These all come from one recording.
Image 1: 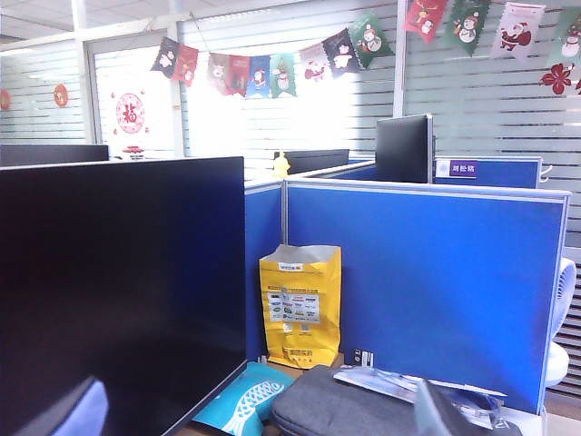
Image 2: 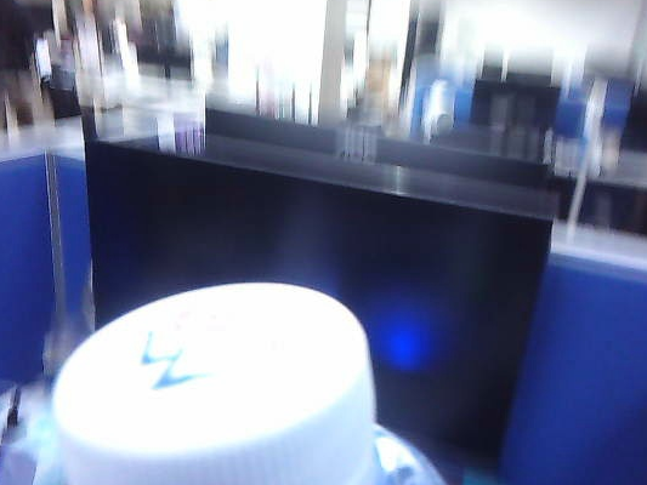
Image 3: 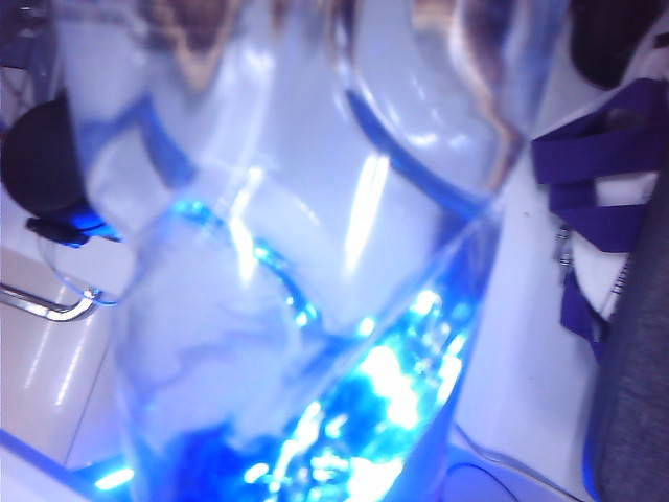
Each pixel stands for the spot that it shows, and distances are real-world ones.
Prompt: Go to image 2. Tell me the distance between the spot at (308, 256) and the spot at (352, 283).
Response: 6.7 cm

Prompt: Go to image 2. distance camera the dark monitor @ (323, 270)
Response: 71.9 cm

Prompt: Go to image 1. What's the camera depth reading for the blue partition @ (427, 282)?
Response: 88.8 cm

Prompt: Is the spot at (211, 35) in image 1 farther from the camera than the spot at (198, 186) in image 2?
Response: yes

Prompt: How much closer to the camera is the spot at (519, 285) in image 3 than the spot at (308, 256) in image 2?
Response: 34.4 cm

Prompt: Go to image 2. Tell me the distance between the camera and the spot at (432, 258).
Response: 66.2 cm

